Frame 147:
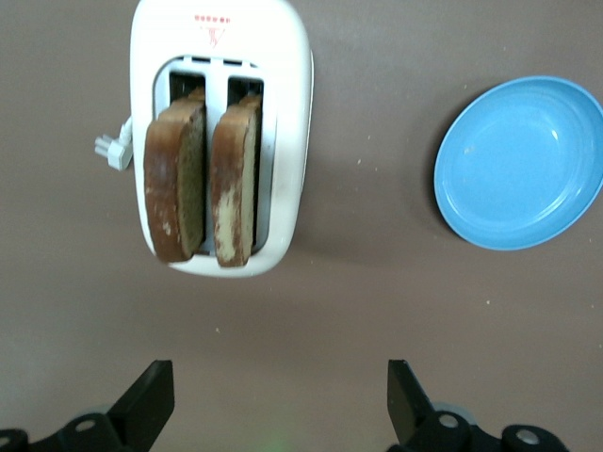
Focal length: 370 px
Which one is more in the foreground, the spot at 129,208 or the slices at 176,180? The slices at 176,180
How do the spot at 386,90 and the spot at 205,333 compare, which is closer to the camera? The spot at 386,90
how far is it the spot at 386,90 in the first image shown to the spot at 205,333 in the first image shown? 40.0 cm
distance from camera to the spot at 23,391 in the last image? 56.2 cm
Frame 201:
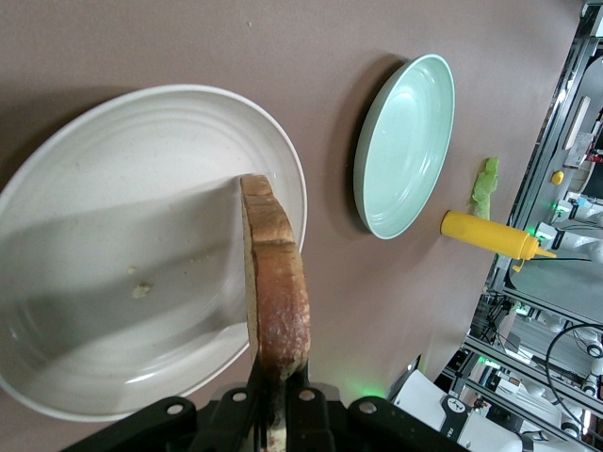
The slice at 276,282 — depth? 13.1 cm
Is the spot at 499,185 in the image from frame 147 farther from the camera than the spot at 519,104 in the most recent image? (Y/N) N
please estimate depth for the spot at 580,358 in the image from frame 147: 53.6 cm
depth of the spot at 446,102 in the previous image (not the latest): 41.0 cm
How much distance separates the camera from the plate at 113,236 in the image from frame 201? 19.0 cm
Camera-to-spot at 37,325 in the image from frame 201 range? 17.3 cm
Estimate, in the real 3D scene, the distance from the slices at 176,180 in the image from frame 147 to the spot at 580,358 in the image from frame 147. 62.1 cm
